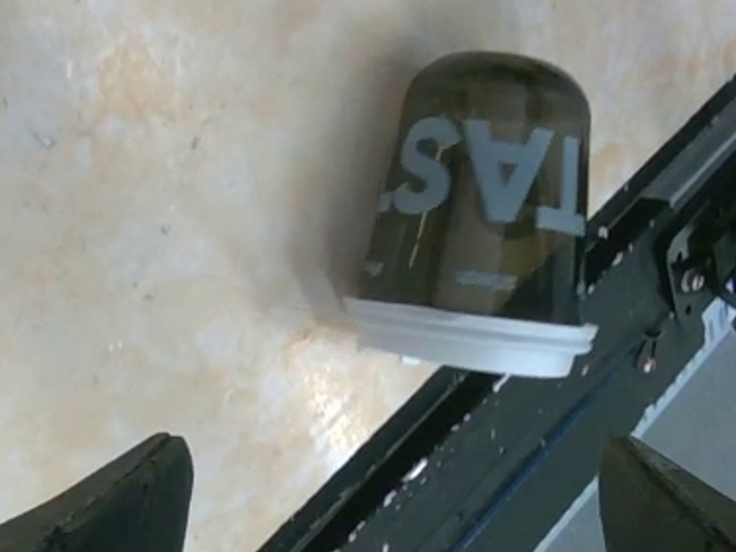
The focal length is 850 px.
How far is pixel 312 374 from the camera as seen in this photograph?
0.327m

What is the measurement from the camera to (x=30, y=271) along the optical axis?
0.811ft

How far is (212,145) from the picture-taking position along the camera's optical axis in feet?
0.905

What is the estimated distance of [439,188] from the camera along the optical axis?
0.279 metres

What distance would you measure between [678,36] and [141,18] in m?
0.285

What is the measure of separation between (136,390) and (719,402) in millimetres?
425

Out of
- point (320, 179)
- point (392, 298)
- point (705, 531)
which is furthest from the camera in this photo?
point (320, 179)

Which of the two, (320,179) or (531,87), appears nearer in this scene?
(531,87)

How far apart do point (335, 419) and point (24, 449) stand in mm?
125

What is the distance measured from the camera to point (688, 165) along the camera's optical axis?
0.468m

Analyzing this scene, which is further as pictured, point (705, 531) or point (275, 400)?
point (275, 400)

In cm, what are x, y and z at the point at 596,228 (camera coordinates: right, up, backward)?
(11.5, 2.4, -42.6)

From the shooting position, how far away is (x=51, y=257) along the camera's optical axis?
0.250m

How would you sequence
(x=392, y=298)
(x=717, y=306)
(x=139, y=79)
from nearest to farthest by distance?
(x=139, y=79)
(x=392, y=298)
(x=717, y=306)

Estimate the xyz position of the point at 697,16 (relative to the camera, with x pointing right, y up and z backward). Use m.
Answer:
(0.167, 0.131, -0.435)

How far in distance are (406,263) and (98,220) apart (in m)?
0.096

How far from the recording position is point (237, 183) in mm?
285

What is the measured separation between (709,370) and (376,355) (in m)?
0.292

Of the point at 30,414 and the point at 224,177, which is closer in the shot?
the point at 30,414

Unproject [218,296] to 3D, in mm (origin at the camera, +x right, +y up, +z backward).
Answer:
(-51, -7, -291)

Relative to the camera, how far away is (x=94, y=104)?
248mm

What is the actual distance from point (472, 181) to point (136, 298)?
0.373 feet

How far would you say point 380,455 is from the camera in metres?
0.368
